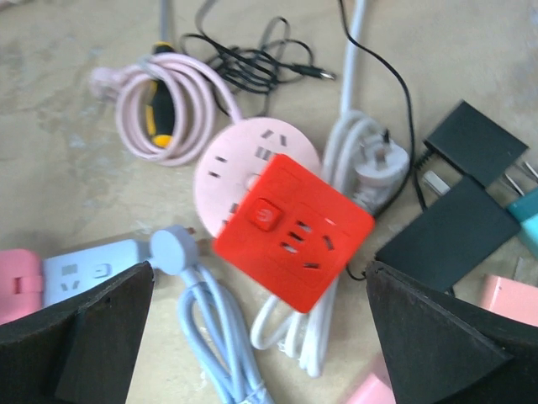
Prompt: Camera view: the red cube socket near x=295, y=231 left or right of the gripper?
Response: To bring the tool in line with the red cube socket near x=295, y=231, nudge it right.

Prompt: Camera view: the pink adapter near x=3, y=273 left or right of the gripper?
Response: Measured against the claw, the pink adapter near x=3, y=273 lies left.

Prompt: Report the distance the pink adapter near x=3, y=273 lies ahead of the fingertips along the gripper's heading.
Response: The gripper's remaining advance to be level with the pink adapter near x=3, y=273 is 0.091 m.

